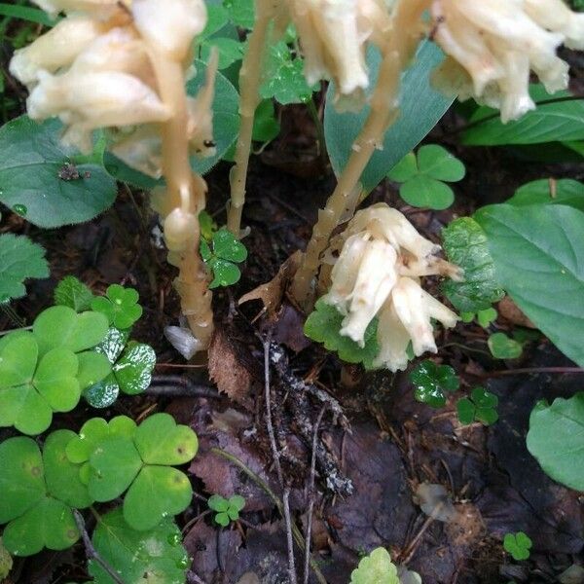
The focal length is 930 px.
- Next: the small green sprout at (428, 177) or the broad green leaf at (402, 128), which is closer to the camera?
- the broad green leaf
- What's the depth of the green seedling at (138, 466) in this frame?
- 10.1 in
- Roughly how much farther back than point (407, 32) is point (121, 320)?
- 2.3 in
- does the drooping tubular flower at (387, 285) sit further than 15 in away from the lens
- no
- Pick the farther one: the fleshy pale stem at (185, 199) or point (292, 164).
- point (292, 164)
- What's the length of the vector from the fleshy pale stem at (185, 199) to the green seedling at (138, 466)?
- 3.2 in
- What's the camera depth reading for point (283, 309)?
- 11.9 in
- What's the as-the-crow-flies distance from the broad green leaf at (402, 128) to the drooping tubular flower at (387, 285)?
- 2.5 in
